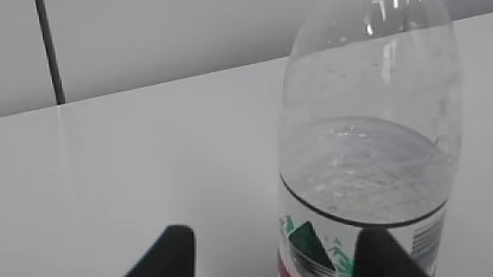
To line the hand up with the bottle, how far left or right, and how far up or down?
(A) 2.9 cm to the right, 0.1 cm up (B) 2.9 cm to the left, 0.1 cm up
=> (A)
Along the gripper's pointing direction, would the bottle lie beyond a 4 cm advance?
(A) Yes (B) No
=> (A)
